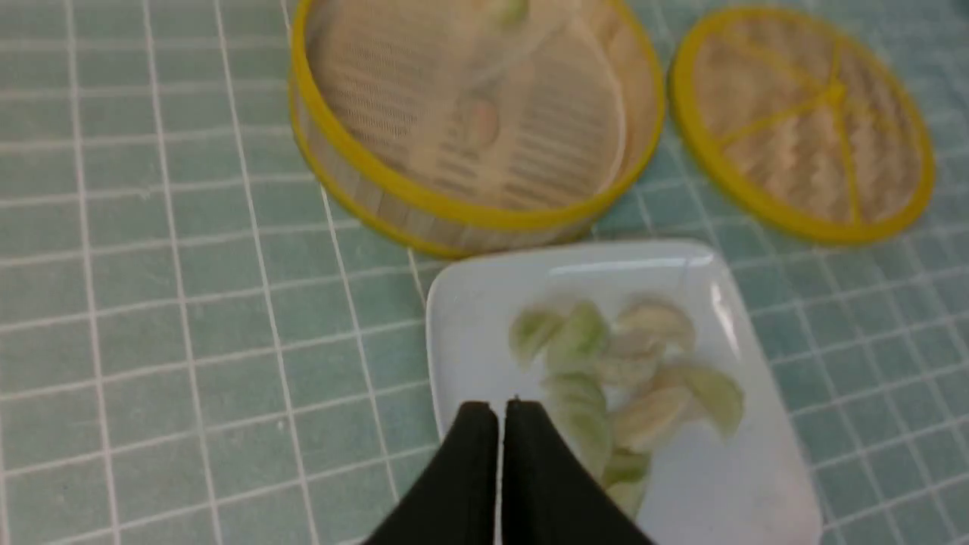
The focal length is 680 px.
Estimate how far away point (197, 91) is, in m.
0.471
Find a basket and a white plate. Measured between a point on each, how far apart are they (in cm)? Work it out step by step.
Basket: at (479, 169), depth: about 47.0 cm
White plate: at (731, 493), depth: about 44.7 cm
Gap in the image plane: about 27.1 cm
Depth gap = 47.0 - 44.7 = 2.3 cm
Distance = sqrt(gap in the image plane^2 + depth gap^2) = sqrt(27.1^2 + 2.3^2) = 27.2 cm
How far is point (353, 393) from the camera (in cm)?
40.9
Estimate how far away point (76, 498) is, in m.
0.349
